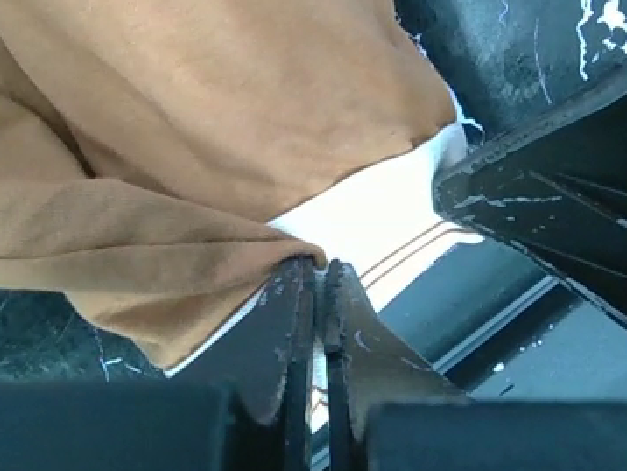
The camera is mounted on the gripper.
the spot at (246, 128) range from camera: 0.152 m.
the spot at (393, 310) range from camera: 0.206 m.
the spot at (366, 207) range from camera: 0.171 m.
